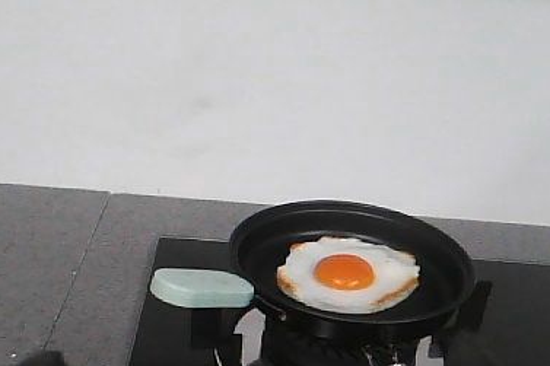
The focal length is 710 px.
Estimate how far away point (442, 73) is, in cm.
70.0
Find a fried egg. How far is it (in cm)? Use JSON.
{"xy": [343, 276], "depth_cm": 47.9}
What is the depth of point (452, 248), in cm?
50.3
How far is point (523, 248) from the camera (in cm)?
72.7
